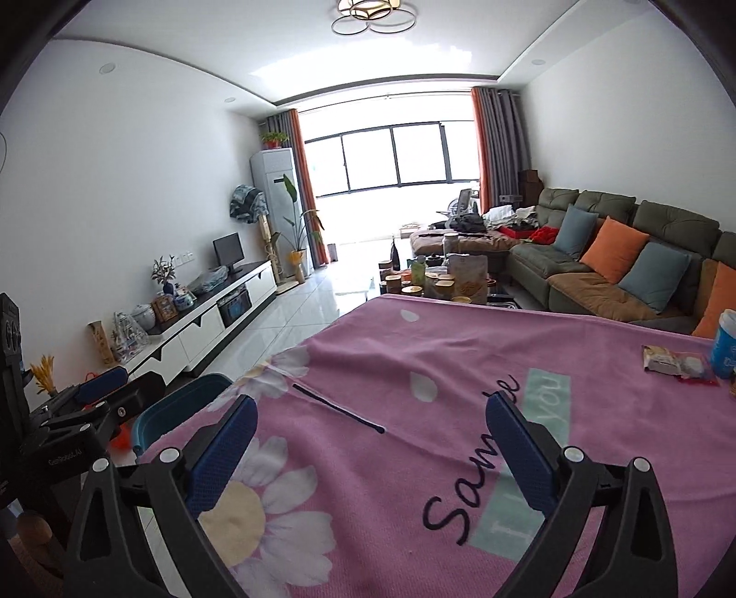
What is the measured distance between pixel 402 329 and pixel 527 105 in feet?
13.054

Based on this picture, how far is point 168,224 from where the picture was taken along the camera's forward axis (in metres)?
1.794

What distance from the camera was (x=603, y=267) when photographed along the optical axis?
4.246 feet

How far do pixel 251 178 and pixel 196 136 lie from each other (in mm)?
1139

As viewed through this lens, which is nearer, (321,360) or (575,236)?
(321,360)

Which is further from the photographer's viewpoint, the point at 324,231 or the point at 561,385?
the point at 324,231

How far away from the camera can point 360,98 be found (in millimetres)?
3010

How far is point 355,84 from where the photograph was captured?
8.427 feet

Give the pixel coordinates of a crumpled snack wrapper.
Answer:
(676, 361)

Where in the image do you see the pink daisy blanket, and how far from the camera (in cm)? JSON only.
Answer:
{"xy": [414, 483], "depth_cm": 17.5}

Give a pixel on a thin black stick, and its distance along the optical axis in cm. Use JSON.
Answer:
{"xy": [343, 411], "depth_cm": 25.0}

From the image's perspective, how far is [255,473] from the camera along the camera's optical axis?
0.629ft

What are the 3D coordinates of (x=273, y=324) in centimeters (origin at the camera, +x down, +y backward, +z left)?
(5.7, -233.9, 83.9)

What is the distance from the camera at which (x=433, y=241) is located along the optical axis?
236.1 centimetres

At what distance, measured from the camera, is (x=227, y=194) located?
8.551 feet

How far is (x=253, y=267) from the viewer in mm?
2704

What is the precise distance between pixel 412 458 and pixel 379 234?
4902mm

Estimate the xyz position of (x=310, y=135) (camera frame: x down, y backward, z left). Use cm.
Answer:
(-318.6, -409.7, 104.9)

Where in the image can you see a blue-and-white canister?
(727, 345)

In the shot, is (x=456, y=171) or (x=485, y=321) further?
(x=456, y=171)

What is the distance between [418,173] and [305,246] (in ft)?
8.595
